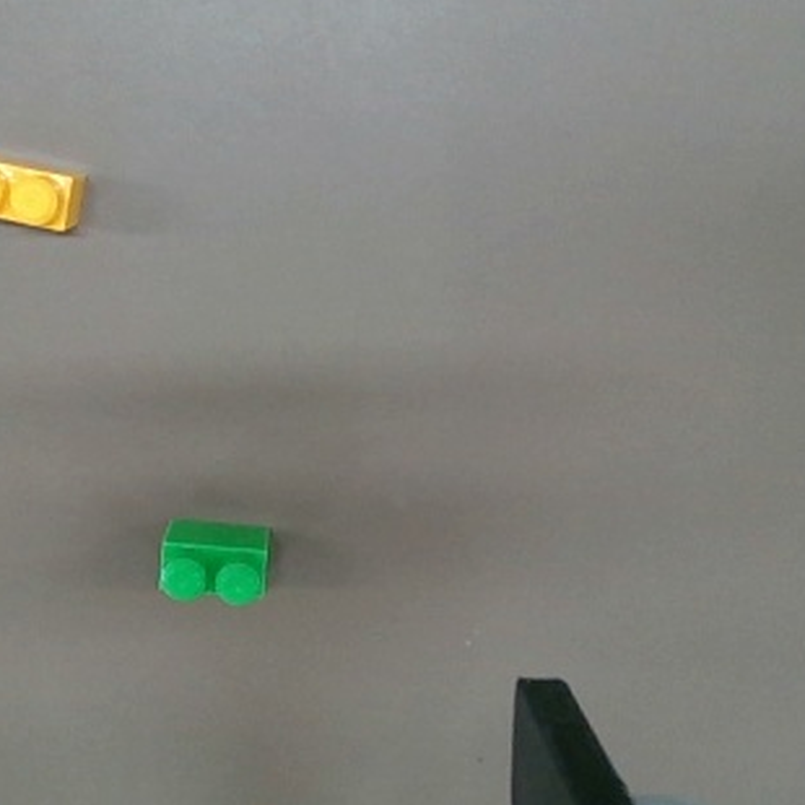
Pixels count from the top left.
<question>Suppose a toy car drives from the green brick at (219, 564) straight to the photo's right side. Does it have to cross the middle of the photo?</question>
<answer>yes</answer>
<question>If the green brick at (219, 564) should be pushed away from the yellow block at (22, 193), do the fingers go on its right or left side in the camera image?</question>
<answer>left</answer>
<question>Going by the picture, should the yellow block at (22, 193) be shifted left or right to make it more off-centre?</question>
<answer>left</answer>
